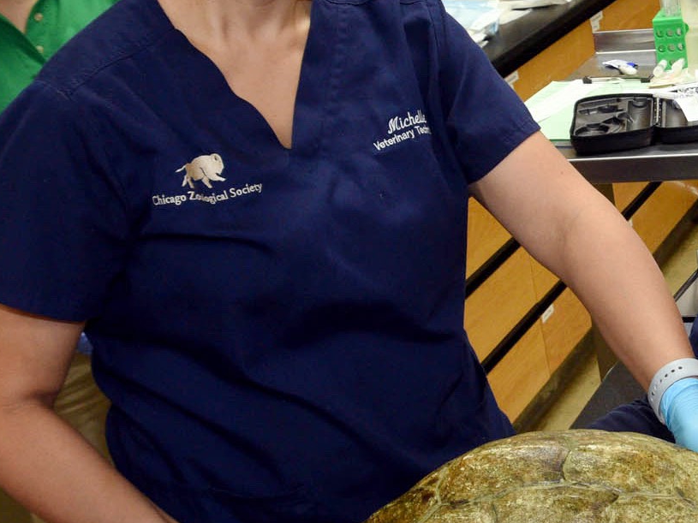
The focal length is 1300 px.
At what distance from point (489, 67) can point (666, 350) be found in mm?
421

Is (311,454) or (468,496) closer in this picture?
(468,496)

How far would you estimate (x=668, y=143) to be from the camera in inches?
100

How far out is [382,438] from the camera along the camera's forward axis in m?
1.52

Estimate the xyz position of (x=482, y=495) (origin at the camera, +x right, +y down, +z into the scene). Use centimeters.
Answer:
(13, 23, 125)

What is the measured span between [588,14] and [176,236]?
288 cm

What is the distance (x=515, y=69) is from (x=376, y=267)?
219 cm

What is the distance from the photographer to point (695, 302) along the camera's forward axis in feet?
7.55

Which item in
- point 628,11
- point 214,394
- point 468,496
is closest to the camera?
point 468,496

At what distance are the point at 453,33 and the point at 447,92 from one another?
8 cm

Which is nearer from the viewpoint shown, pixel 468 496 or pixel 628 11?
pixel 468 496

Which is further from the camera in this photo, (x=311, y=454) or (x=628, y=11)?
(x=628, y=11)

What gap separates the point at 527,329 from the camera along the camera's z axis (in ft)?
12.2

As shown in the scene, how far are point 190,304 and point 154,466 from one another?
230 millimetres

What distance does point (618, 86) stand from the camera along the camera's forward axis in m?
2.95

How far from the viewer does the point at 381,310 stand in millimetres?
1495

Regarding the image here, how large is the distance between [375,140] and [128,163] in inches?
10.9

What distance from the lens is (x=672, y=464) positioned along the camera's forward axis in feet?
4.18

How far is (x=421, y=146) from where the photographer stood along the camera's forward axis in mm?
1535

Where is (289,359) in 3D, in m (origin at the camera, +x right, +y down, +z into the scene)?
(-0.07, 0.11, 1.48)

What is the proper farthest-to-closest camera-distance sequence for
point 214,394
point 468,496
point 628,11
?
point 628,11 > point 214,394 > point 468,496

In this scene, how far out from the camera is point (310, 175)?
148cm

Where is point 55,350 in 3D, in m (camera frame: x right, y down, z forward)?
(-0.32, 0.10, 1.46)
